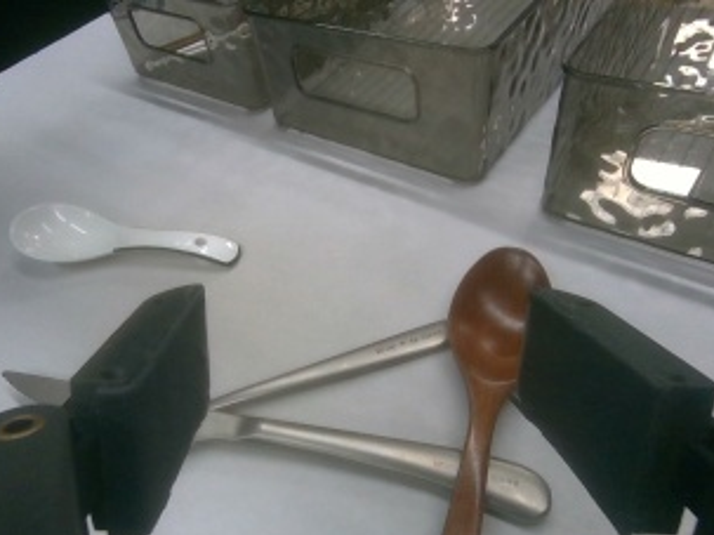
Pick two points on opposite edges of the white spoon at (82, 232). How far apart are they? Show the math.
True size ≈ 11.6 cm
Endpoints: (10, 231), (208, 234)
Apparent size = √((208 - 10)² + (234 - 231)²) = 198 px
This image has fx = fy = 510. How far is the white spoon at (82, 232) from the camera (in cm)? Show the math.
Distance = focal length × true size / apparent size = 510 × 11.6 / 198 = 29.9 cm
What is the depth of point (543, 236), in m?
0.248
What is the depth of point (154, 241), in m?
0.289
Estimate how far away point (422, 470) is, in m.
0.183
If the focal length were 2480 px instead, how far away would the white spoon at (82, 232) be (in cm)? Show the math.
Distance = focal length × true size / apparent size = 2480 × 11.6 / 198 = 145.3 cm
